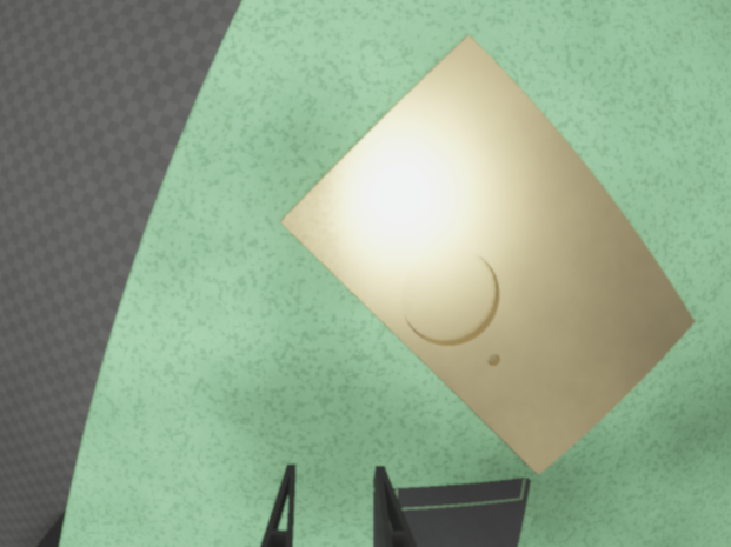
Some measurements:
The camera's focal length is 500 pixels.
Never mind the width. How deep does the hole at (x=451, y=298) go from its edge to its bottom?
0.7 cm

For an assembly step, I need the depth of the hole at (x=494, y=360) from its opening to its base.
0.5 cm

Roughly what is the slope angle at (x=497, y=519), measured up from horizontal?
0°

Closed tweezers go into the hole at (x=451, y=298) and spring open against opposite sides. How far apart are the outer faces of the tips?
4.4 cm

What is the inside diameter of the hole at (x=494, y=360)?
0.6 cm

